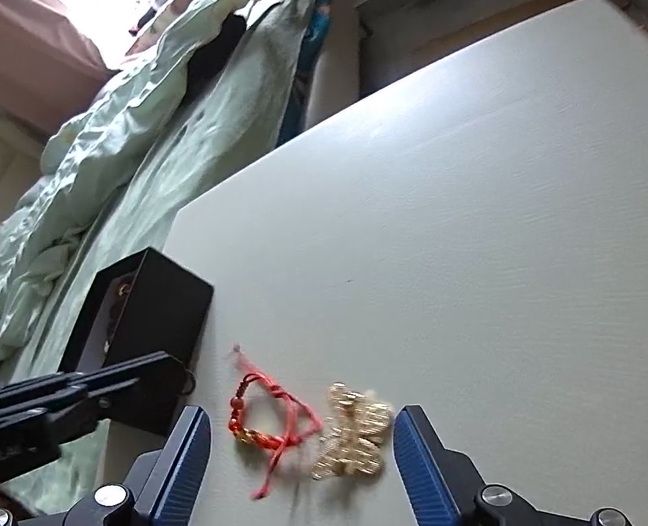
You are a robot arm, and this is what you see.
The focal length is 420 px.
What's the depth to the spot at 483,138? No need to be exact.
19 cm
Give me the depth of the spot at 151,27. No need to be exact.
161 cm
How far does the spot at 552,459 lie from the point of view of this shot? No need to be exact.
10 cm
Camera-to-spot at 246,330 range? No need to be exact.
24 cm
Range to the spot at 517,331? No need to be exact.
14 cm
Using depth, how far is the spot at 517,331 from the spot at 365,57? No need to be exact.
147 cm
